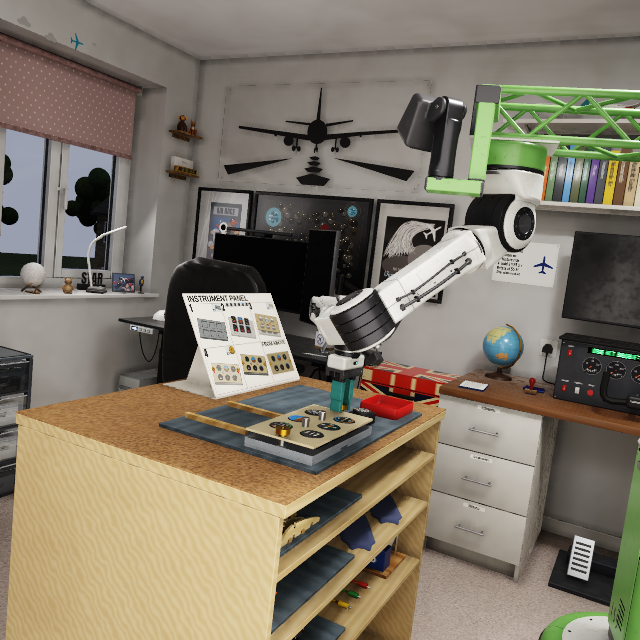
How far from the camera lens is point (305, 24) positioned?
10.117ft

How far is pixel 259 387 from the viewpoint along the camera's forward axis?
1804 millimetres

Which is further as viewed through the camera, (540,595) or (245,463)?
(540,595)

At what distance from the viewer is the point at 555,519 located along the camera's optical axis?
300.7 cm

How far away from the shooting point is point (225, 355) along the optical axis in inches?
68.12

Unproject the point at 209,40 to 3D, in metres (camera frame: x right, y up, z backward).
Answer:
(-0.632, 1.599, -3.506)

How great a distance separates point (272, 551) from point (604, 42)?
2.81 metres

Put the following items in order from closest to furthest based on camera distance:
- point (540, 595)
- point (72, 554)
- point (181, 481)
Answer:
point (181, 481)
point (72, 554)
point (540, 595)

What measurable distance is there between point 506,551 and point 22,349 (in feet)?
8.12

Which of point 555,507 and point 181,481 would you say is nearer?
point 181,481

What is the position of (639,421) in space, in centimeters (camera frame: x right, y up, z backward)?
(121.8, -38.7, -233.6)

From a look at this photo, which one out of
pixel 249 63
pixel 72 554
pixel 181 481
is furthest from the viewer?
pixel 249 63

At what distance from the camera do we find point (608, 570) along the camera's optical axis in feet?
8.49

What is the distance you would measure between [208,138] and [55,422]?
2.96 meters

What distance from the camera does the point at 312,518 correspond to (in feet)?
4.08

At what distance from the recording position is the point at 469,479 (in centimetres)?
250.8

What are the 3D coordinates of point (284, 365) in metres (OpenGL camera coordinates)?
(-0.113, -0.145, -1.951)

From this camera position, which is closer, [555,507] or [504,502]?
[504,502]

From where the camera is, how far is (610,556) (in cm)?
283.6

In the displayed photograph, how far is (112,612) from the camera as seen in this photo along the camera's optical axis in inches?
48.48

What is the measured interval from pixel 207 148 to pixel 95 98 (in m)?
0.72

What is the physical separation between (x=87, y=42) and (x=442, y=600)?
3109 millimetres

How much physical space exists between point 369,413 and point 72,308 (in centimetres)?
235.7
